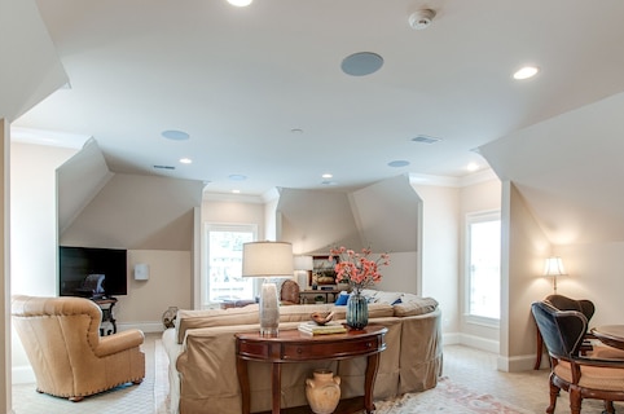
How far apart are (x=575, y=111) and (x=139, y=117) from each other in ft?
12.8

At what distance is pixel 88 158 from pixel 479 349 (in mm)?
5931

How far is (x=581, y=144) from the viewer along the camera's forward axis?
3860 mm

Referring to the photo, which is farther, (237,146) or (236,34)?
(237,146)

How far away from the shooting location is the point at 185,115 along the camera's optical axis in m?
3.64

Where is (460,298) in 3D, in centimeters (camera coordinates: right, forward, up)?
(234, 628, -146)

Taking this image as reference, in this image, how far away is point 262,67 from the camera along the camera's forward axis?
109 inches

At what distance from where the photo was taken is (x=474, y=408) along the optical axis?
11.3 feet

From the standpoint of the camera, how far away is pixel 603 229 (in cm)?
449

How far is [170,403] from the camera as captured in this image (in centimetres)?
334

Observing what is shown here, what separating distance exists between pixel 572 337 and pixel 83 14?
3900mm

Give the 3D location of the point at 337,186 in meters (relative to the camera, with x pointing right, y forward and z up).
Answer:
(0.43, 7.05, 0.34)

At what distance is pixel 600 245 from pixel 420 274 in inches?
89.1

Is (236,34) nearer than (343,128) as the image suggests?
Yes

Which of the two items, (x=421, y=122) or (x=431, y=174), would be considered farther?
(x=431, y=174)

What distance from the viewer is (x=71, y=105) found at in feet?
11.0

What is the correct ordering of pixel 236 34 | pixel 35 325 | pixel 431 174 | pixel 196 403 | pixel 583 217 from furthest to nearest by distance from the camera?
pixel 431 174
pixel 583 217
pixel 35 325
pixel 196 403
pixel 236 34

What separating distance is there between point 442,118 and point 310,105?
1.27m

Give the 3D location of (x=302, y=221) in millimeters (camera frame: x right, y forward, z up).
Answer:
(-205, 7646, -305)

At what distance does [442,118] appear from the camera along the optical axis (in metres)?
3.79

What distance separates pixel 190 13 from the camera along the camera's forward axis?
2142 mm

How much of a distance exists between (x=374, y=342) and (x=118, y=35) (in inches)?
107

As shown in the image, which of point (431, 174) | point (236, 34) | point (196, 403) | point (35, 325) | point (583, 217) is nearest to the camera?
point (236, 34)
